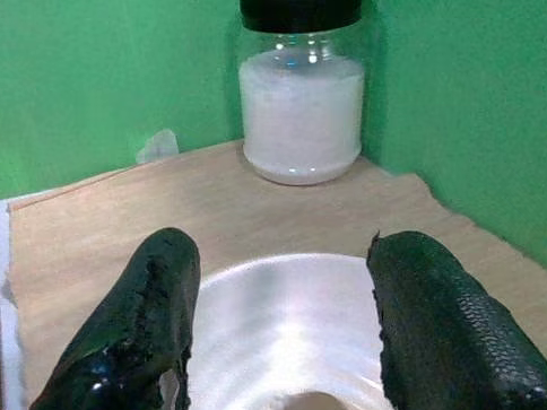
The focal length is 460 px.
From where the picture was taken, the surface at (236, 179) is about 42.3 cm away.
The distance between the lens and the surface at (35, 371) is 25.9 cm.
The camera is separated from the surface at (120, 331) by 6.4 cm.
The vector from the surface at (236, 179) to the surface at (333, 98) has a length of 11.5 cm.
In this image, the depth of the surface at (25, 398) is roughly 24.7 cm.
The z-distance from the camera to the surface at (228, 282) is 22.5 cm.
